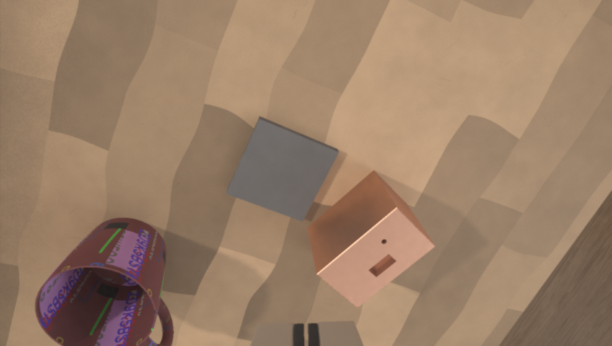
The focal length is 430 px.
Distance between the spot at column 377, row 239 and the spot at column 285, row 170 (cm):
9.6
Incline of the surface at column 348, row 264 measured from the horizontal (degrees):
0
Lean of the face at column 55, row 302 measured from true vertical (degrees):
5
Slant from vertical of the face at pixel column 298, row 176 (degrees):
90
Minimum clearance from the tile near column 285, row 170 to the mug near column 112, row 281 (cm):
7.3
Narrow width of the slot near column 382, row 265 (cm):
1.0
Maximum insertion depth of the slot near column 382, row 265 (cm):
0.7
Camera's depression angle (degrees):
66
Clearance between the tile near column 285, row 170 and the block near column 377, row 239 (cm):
1.2
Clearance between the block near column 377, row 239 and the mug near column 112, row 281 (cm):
12.3
